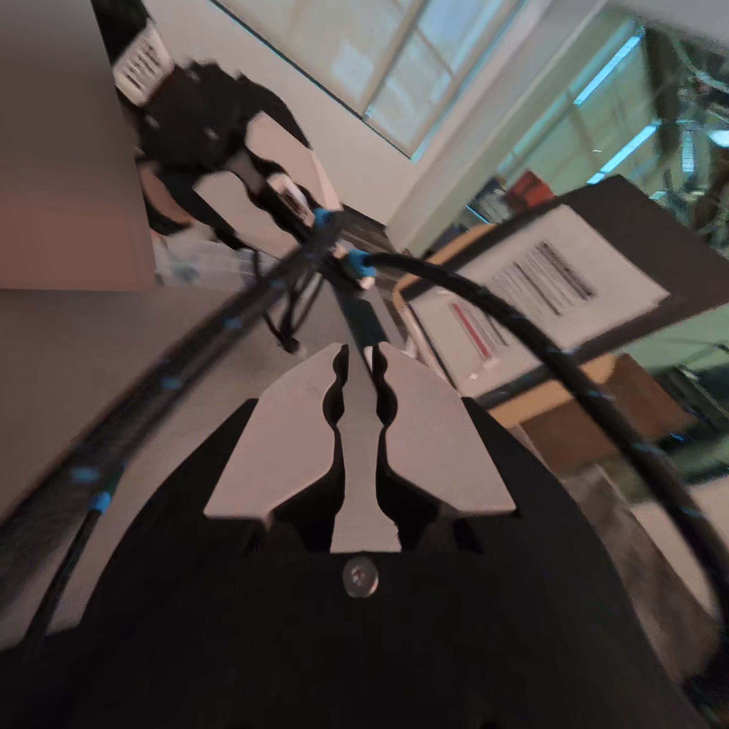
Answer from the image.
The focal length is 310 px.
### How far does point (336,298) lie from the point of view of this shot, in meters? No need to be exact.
0.73 metres

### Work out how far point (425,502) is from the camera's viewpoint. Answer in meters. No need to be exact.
0.07 metres

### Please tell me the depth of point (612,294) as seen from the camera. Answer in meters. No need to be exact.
0.42 metres

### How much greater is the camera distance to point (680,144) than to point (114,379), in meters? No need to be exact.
3.93 metres

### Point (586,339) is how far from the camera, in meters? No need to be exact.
0.43 metres

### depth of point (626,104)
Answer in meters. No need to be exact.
3.64 metres

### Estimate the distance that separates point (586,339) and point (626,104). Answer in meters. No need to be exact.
5.26 metres

